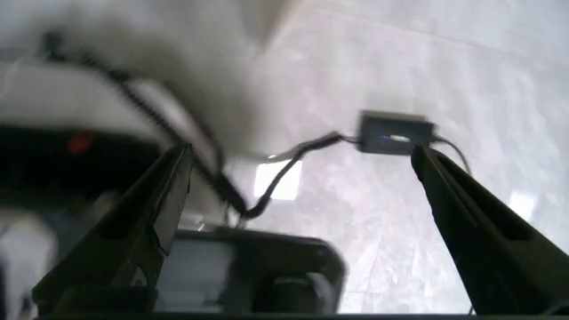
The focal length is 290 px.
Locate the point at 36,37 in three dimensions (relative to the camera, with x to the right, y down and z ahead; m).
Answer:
(-0.555, -0.270, 0.649)

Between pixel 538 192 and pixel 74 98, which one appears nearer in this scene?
pixel 74 98

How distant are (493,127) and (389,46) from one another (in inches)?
16.60

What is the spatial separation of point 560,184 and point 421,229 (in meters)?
0.514

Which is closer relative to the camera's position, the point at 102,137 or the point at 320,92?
the point at 102,137

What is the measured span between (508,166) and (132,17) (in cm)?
114.7

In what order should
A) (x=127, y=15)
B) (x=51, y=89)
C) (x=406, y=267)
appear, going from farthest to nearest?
(x=406, y=267) → (x=127, y=15) → (x=51, y=89)

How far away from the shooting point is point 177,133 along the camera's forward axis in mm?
495

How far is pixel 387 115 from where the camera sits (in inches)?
31.26

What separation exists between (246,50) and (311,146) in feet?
0.975

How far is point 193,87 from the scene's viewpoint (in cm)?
71.6

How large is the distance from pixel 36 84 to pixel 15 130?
7.8cm

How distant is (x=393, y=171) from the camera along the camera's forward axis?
84.5cm

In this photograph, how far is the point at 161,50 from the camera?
68.7cm

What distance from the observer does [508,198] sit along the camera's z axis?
0.936 m

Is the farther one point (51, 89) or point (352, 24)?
point (352, 24)

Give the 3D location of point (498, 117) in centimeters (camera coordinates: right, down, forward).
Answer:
(64.6, -11.9, 85.8)

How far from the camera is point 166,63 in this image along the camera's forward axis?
2.279 feet

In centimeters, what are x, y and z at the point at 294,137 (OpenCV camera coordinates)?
(3.3, -5.4, 78.0)

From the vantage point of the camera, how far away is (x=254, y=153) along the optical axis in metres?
0.779

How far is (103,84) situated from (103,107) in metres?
0.036

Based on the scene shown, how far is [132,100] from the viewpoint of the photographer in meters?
0.466

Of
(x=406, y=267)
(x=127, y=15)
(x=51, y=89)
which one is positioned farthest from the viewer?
(x=406, y=267)
